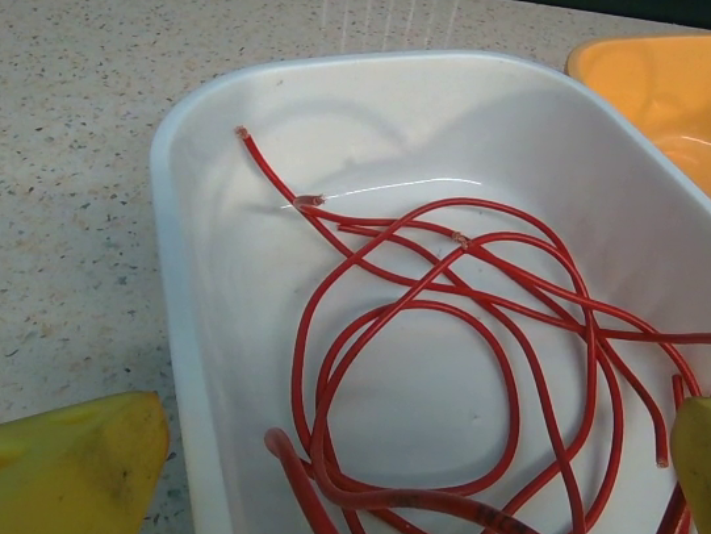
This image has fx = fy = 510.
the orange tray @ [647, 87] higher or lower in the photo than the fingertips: Higher.
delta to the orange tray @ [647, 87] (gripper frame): 124 mm right; 20 mm up; 219 mm forward.
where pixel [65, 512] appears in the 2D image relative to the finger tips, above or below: Below.
